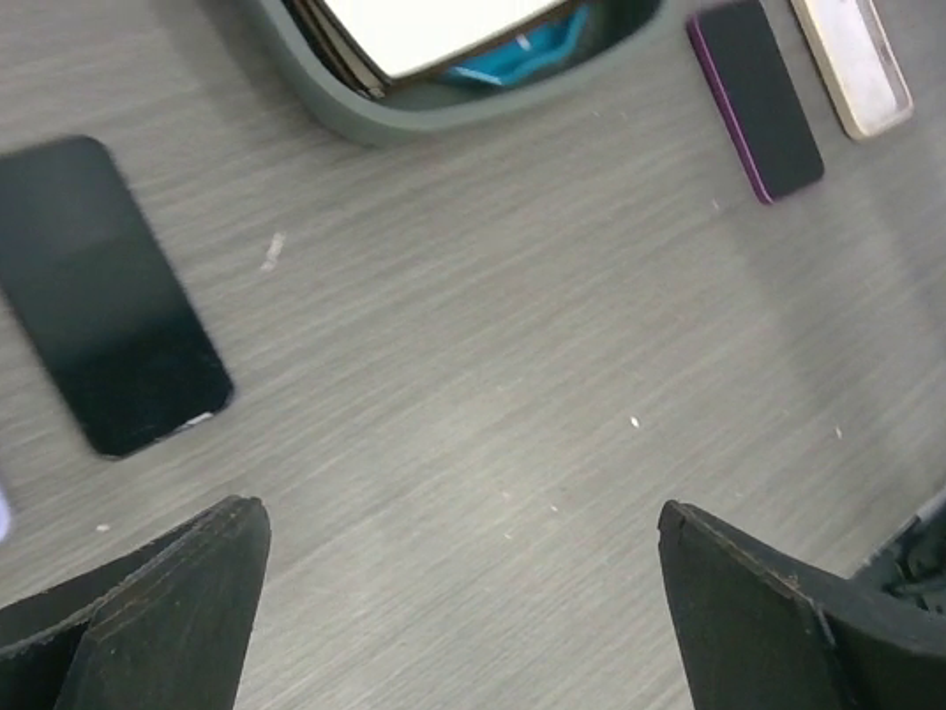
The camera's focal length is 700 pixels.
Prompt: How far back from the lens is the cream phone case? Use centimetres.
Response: I'd say 55.8cm.

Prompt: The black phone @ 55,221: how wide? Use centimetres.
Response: 7.0cm or so.

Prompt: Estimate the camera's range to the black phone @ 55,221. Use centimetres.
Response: It's about 31.7cm away.

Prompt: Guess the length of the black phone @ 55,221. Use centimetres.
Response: It comes to about 14.5cm.

